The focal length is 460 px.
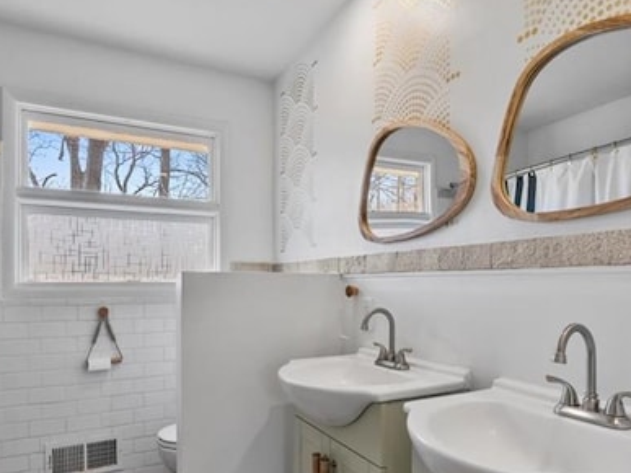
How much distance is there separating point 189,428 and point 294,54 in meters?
2.17

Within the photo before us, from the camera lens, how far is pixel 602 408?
40.7 inches

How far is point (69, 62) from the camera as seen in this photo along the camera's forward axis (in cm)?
276

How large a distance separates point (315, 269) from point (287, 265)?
419 mm

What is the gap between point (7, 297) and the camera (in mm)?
2481

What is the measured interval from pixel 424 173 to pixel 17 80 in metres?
2.23

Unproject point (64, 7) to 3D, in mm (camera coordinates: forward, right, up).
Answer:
(2498, -1228, 1118)

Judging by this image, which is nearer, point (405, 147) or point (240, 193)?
point (405, 147)

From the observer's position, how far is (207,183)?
3068mm

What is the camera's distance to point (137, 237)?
285 cm

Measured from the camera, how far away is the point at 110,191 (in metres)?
2.81

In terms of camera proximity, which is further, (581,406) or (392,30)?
(392,30)

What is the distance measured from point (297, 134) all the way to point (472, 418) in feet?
6.81

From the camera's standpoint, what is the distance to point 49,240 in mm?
2657

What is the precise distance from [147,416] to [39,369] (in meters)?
0.62

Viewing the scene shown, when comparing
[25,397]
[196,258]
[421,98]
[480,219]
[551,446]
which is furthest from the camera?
[196,258]

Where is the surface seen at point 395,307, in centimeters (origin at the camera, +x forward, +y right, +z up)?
(189, 34, -30)

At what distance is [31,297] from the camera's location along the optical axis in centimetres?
252

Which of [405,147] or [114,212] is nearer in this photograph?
[405,147]

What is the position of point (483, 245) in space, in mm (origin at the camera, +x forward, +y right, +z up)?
(1465, 546, -32)

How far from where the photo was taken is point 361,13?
2.28 meters

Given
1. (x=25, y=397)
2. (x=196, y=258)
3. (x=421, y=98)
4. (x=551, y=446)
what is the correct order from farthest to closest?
(x=196, y=258) > (x=25, y=397) > (x=421, y=98) > (x=551, y=446)

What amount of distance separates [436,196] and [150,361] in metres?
1.94
